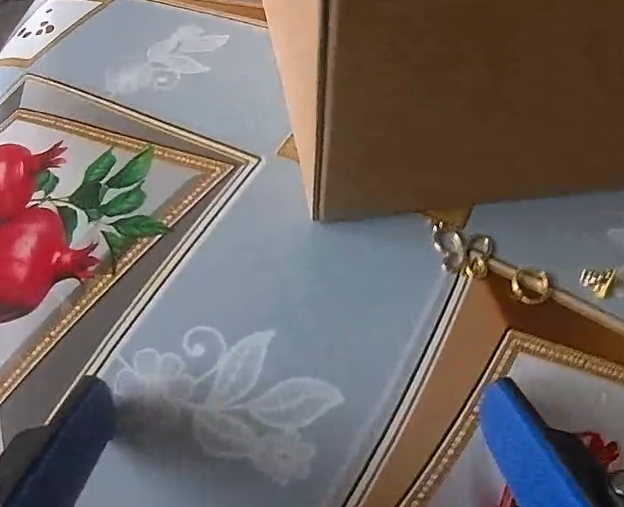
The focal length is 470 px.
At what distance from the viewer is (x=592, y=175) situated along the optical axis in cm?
14.2

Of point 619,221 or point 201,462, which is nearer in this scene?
point 201,462

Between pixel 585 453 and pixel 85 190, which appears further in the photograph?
pixel 85 190

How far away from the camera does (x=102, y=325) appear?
4.82 inches

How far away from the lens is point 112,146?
0.157 meters

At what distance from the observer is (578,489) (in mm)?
63

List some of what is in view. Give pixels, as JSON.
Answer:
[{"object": "rings", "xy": [474, 253]}]

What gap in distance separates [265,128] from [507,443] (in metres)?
0.127

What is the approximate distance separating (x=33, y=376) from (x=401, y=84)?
12.4 cm

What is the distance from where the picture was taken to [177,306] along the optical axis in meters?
0.126

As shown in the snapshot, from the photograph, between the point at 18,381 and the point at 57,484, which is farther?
the point at 18,381

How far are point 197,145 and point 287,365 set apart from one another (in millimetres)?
84

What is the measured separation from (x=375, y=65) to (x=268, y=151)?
0.232ft

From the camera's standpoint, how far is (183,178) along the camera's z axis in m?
0.149

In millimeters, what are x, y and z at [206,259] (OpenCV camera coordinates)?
(-31, 2, 134)

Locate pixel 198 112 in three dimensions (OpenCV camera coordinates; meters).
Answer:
(-0.042, -0.053, 0.166)

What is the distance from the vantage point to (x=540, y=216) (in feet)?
0.479

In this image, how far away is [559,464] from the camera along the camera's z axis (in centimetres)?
7.1
